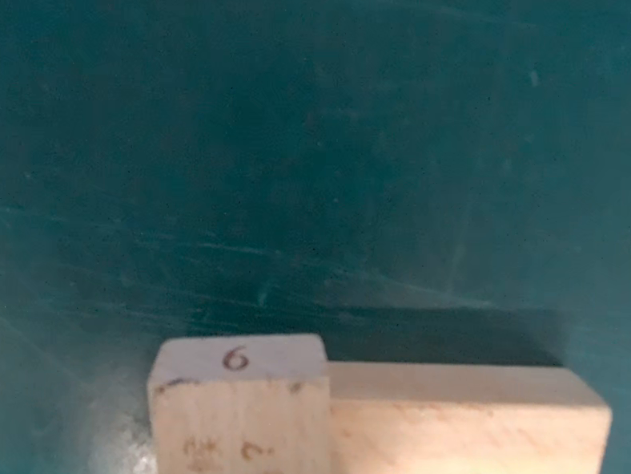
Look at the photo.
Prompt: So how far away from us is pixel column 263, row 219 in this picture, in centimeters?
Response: 9.5 centimeters

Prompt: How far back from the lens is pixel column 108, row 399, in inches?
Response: 3.9 inches

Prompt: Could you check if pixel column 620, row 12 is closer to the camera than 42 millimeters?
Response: no

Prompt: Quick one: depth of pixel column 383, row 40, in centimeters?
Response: 9.0 centimeters

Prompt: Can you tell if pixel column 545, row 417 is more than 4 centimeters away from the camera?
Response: yes

